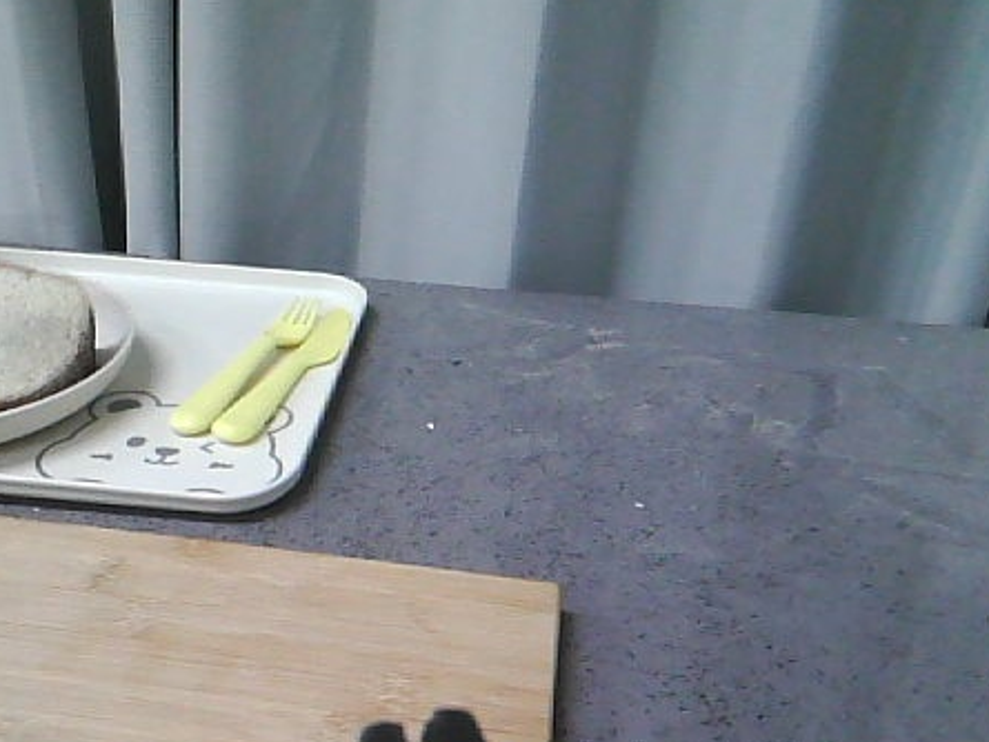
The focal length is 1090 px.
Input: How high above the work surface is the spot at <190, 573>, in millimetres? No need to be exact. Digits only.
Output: 18
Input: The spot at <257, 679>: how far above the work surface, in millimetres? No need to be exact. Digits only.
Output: 18
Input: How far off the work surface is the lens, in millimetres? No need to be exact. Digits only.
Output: 273
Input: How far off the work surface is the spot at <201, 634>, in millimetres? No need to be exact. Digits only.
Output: 17
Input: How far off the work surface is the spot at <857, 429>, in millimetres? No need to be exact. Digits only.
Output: 0
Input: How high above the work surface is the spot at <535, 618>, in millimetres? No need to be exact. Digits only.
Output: 18
